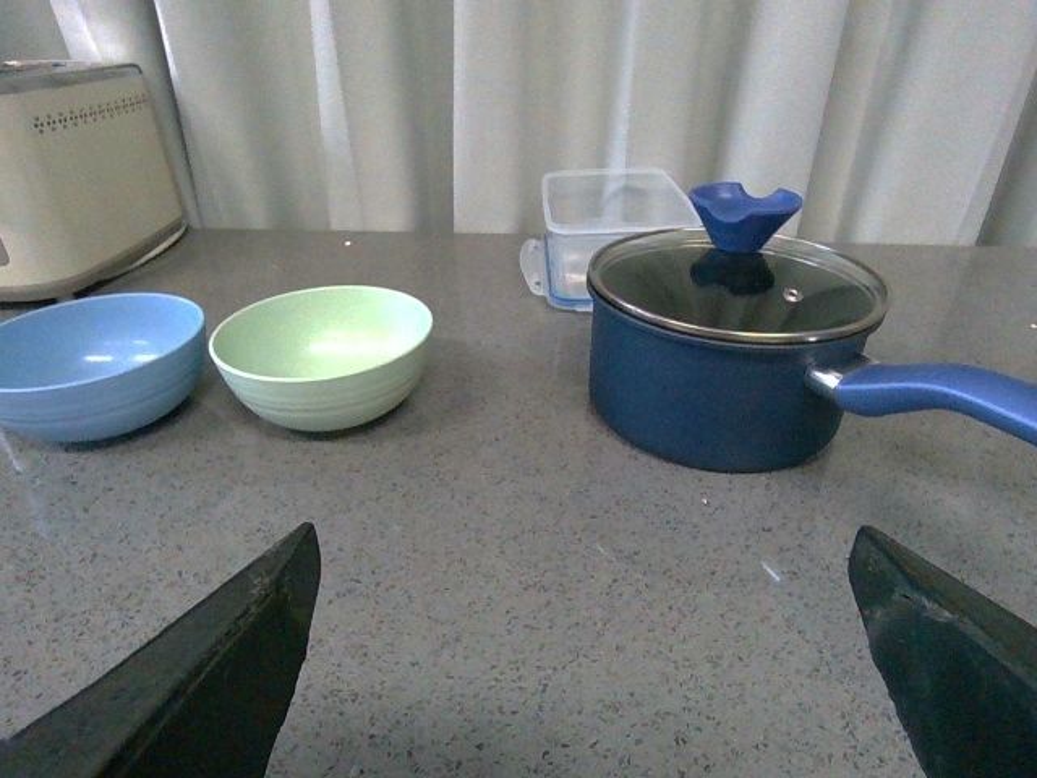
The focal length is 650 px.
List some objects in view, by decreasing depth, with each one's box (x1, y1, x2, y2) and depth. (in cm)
- clear plastic container: [520, 169, 702, 310], 73.6 cm
- white curtain: [0, 0, 1037, 245], 67.8 cm
- beige toaster: [0, 60, 186, 301], 58.1 cm
- green bowl: [209, 285, 433, 431], 45.3 cm
- blue bowl: [0, 293, 206, 442], 42.9 cm
- blue pot with lid: [587, 182, 1037, 472], 31.6 cm

